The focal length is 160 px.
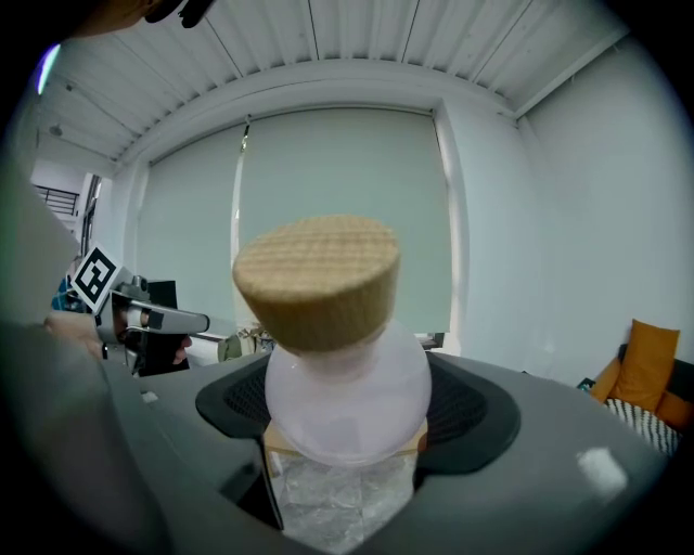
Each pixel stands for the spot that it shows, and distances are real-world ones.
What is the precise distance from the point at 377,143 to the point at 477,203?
2.880 ft

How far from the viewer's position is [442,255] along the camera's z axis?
109.7 centimetres

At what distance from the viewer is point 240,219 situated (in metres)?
1.15

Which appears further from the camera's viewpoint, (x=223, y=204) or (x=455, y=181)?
(x=223, y=204)

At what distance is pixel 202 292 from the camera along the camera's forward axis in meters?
1.20

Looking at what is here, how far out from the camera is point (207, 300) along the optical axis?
1208 millimetres

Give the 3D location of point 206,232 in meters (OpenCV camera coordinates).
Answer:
(-1.261, -0.378, 1.163)

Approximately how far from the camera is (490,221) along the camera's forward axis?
0.93 m

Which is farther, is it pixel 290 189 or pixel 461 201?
pixel 290 189

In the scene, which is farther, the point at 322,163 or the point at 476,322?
the point at 322,163

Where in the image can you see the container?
(338,373)

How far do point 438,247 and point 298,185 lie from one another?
113.6 centimetres

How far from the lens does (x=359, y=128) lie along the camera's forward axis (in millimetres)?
1080

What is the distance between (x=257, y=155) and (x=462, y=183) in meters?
1.64

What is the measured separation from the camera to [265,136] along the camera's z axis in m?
1.10

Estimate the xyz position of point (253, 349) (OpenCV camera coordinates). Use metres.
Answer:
(-0.662, 0.518, 0.987)

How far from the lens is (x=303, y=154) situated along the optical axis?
3.627 ft

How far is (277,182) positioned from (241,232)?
488 millimetres
